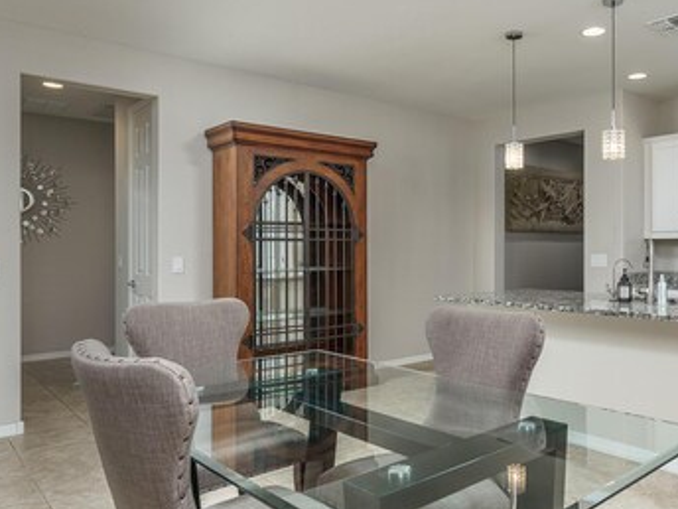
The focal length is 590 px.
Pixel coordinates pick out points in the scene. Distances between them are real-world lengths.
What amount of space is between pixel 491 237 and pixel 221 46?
3.30 meters

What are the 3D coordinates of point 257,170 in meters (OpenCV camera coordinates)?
(-0.57, -0.61, 4.46)

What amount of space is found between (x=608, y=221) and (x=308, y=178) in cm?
269

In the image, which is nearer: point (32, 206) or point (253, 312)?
point (253, 312)

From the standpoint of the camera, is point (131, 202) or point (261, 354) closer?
point (261, 354)

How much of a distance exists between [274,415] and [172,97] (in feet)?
10.4

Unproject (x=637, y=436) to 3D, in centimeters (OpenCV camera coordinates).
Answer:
(87, 53, 160)

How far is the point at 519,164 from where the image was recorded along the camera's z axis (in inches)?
141

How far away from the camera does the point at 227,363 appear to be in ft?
9.25

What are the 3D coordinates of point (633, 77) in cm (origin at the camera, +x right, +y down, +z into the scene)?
(245, -148, 459)

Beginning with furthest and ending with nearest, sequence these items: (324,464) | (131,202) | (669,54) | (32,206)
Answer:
(32,206)
(131,202)
(669,54)
(324,464)

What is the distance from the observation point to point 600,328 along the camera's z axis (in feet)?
10.5

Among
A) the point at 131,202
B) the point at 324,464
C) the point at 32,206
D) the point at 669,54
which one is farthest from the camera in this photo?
the point at 32,206

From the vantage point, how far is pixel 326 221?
4767 mm

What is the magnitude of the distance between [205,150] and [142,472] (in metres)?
3.83

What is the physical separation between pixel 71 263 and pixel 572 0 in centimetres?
596

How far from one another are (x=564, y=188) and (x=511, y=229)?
1.45 metres

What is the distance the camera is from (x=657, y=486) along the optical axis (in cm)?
277

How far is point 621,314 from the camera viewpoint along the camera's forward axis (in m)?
2.72

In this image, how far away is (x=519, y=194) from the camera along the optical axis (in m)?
6.86

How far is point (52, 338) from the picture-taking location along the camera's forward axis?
705 centimetres

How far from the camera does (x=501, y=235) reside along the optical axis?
614 cm

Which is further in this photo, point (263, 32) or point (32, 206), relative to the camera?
point (32, 206)
